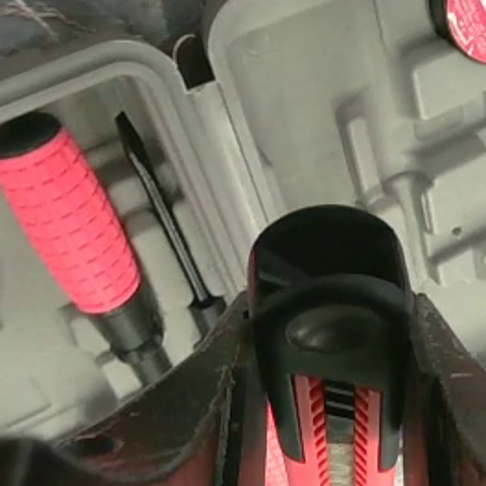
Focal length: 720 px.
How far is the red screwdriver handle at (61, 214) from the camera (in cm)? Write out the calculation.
Real size ≈ 2.2 cm
Endpoints: (26, 236), (104, 190)
Size in the image = √((104 - 26)² + (236 - 190)²) = 91 px
Depth = focal length × real size / size in the image = 720 × 2.2 / 91 = 17.4 cm
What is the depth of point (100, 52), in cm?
16.8
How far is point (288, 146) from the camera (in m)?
0.22
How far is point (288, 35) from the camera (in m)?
0.21
